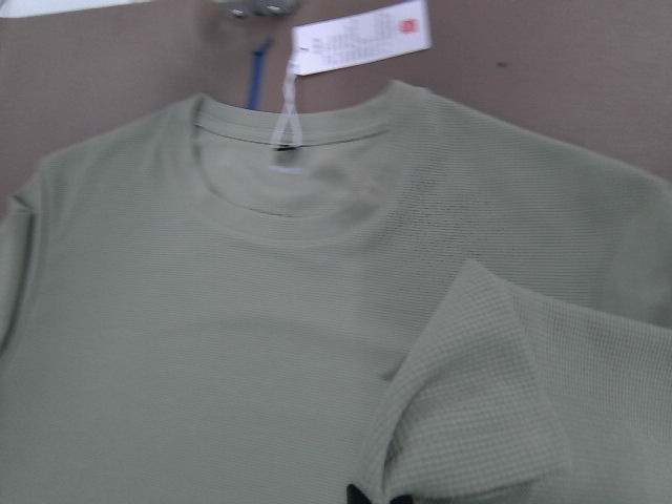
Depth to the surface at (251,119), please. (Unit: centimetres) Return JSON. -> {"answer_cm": 37.0}
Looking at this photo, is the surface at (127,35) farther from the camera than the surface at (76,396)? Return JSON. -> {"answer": true}
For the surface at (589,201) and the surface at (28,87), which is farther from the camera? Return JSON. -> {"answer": "surface at (28,87)"}
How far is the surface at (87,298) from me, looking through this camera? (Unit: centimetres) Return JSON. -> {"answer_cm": 38.1}
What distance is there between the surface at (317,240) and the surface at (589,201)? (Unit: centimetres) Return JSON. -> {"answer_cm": 17.0}
